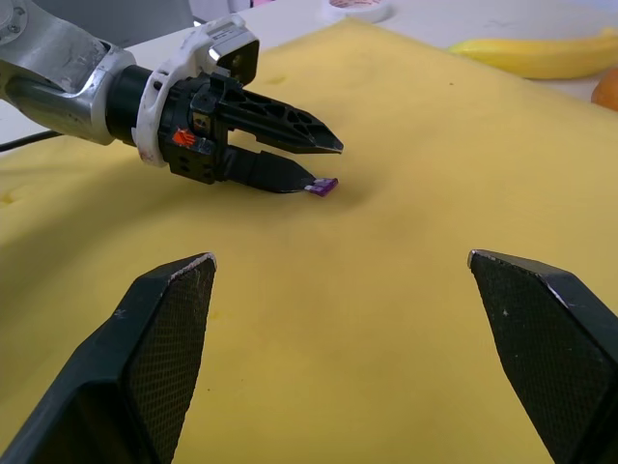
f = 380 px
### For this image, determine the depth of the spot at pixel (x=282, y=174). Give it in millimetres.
263mm

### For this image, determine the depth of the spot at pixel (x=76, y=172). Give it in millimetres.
292mm

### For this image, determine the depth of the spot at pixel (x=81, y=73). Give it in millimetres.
215mm

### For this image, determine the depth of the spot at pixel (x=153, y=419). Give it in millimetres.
63mm

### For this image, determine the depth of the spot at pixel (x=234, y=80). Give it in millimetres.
217mm

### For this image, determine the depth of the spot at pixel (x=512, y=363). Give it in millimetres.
84mm

